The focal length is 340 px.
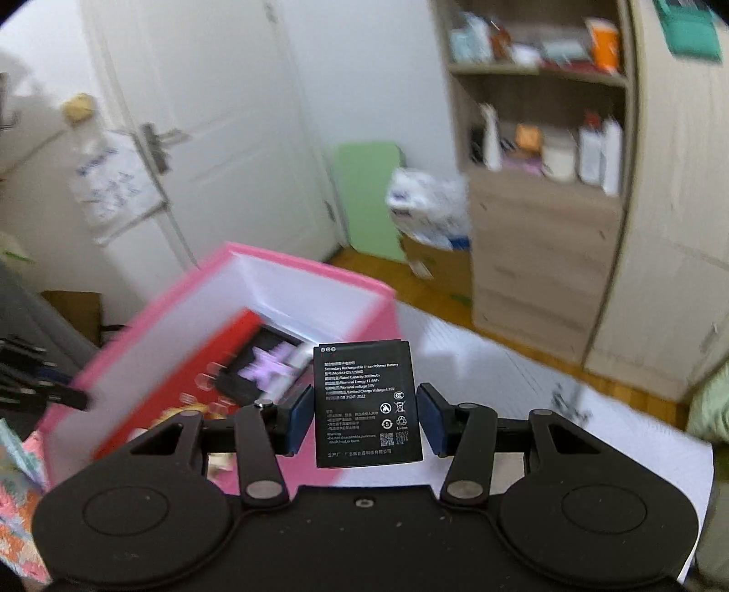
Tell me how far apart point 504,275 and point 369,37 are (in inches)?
41.10

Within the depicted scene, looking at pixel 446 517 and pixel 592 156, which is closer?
pixel 446 517

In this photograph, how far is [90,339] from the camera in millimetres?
816

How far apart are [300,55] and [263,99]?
305 mm

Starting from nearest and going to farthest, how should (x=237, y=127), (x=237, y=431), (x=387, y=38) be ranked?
(x=237, y=431)
(x=387, y=38)
(x=237, y=127)

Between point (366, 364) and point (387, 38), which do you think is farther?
point (387, 38)

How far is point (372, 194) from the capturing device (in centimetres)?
150.3

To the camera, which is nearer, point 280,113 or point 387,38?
point 387,38

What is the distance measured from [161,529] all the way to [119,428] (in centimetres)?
31.7

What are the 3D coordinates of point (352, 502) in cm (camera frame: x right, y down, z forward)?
(-0.2, 3.4, 5.4)

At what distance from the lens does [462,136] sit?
861 mm

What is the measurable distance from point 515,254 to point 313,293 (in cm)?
83.1

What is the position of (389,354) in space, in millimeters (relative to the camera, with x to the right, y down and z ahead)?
(10, 16, 127)

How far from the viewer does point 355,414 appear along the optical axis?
0.385 feet

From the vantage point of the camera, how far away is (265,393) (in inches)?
11.21

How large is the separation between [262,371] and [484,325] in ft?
3.521

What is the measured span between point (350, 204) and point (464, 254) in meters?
0.682

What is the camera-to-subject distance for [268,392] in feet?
0.937

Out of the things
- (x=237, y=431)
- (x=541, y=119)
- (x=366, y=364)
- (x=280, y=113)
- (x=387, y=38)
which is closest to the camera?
(x=237, y=431)

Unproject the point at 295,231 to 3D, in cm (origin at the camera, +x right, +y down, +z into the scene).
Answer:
(-31.4, -38.2, 155.8)

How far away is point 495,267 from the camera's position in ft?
3.375

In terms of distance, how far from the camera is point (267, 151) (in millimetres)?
1305

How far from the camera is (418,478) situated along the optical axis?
22.8 cm
